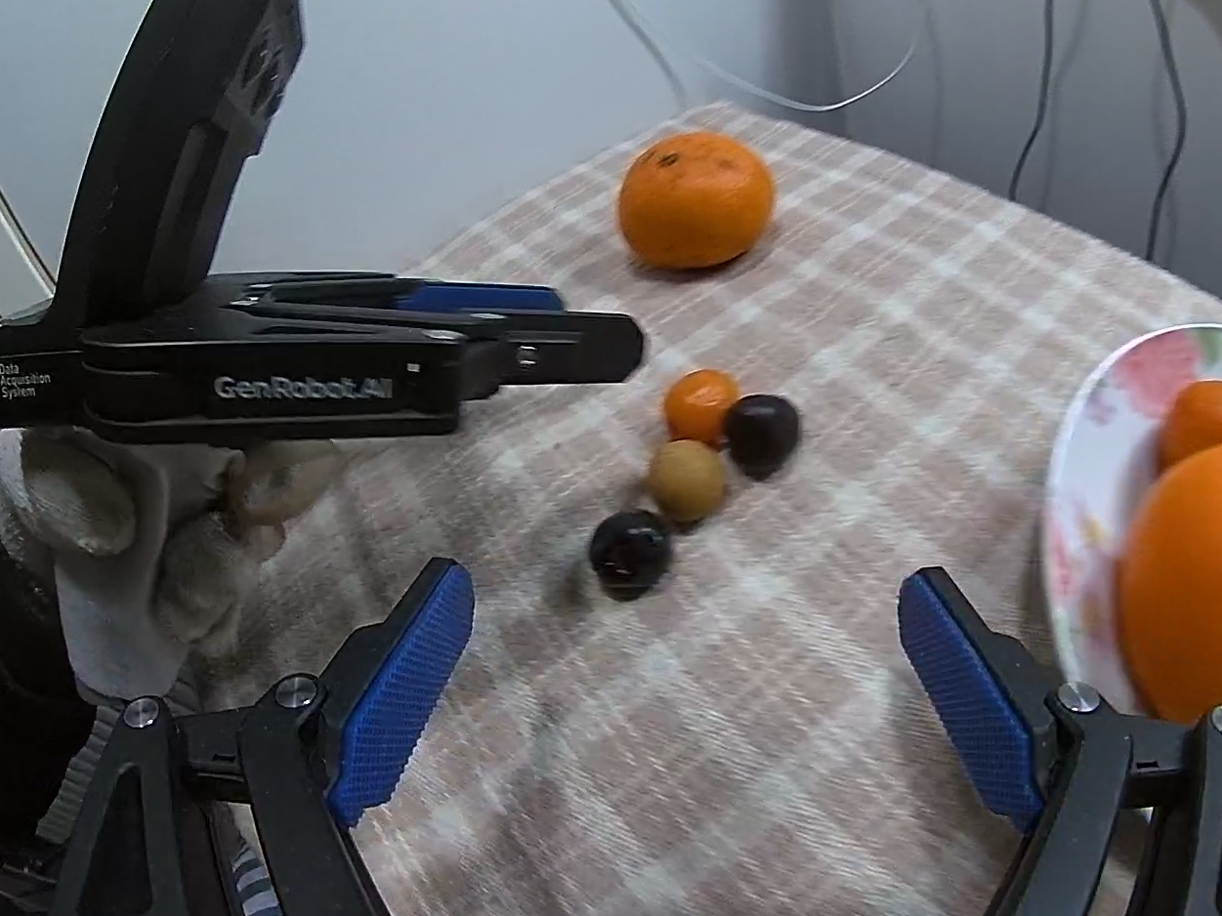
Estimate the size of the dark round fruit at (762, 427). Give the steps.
True size ≈ 2.7 cm
Edges: (762, 395), (762, 478)
Apparent size = 478 − 395 = 83 px
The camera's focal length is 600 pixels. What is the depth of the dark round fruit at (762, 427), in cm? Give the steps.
Depth = focal length × true size ÷ apparent size = 600 × 2.7 ÷ 83 = 19.5 cm
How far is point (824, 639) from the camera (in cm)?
15.4
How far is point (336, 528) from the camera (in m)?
0.213
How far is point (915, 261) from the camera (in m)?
0.249
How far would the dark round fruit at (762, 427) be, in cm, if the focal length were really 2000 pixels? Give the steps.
Depth = focal length × true size ÷ apparent size = 2000 × 2.7 ÷ 83 = 65.1 cm
